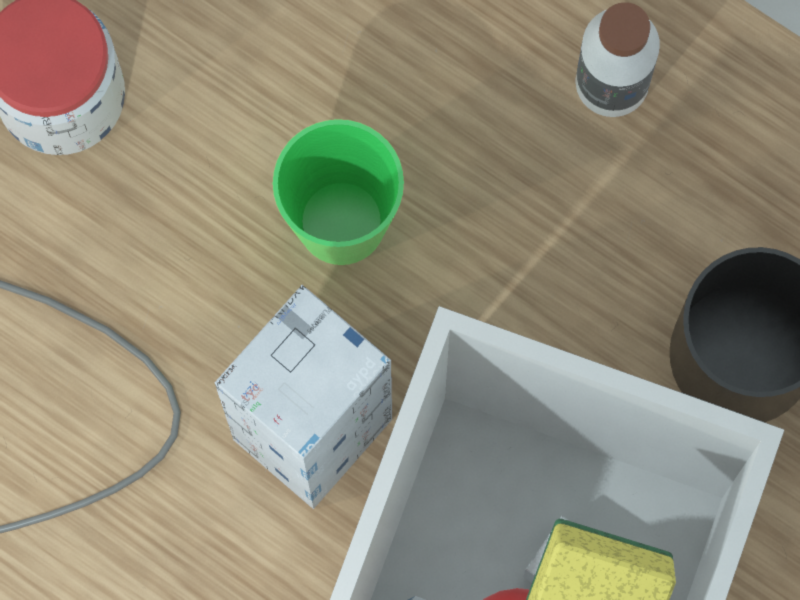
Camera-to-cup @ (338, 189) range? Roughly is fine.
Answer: 2.0 metres
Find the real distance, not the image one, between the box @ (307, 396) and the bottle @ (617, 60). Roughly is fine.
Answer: 0.3 metres
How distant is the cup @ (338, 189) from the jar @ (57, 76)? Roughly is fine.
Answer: 0.2 metres
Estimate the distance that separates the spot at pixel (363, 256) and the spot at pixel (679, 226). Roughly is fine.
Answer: 0.2 metres
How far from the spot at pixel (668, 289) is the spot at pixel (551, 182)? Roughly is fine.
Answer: 0.1 metres
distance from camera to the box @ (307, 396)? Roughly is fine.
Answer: 1.8 metres
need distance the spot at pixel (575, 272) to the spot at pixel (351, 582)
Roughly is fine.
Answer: 0.3 metres
